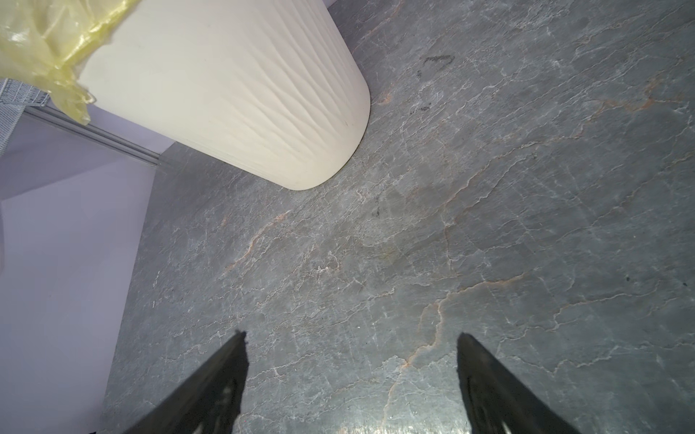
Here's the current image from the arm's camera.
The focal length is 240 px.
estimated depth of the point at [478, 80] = 29.1 centimeters
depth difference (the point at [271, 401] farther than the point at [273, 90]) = 8.0 centimeters
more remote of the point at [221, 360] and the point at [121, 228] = The point at [121, 228]
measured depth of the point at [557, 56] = 25.2 centimeters
